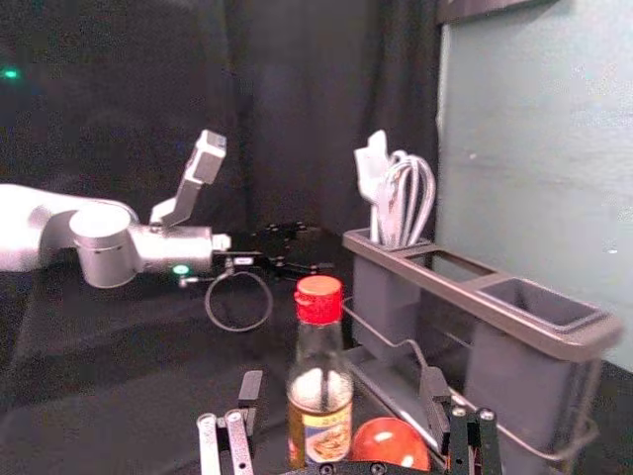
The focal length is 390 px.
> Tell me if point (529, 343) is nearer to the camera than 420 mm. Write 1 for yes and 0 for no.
1
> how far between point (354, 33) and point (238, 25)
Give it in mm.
258
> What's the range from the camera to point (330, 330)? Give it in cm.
25.3
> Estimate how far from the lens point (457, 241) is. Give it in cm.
99.3
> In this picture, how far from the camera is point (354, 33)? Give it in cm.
87.1
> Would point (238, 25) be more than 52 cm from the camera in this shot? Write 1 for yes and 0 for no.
1
